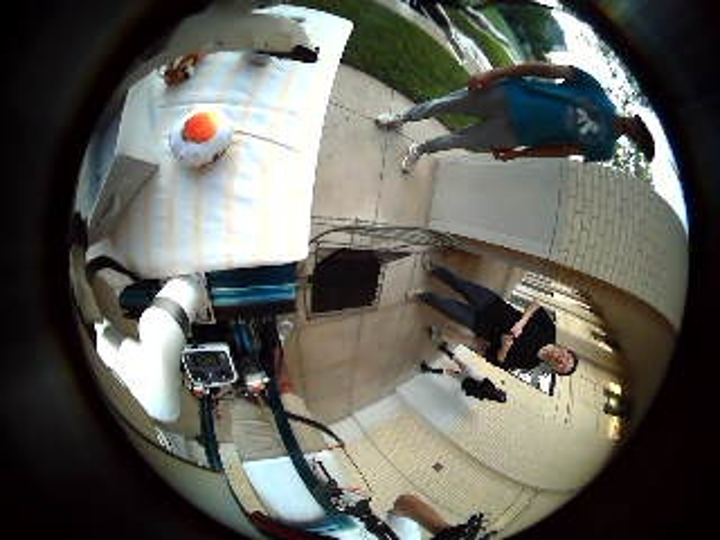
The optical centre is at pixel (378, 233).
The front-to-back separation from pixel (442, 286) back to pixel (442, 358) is 0.91 m.
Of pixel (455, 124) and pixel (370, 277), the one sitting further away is pixel (455, 124).
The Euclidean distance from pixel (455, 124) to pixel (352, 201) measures 1.57 m.
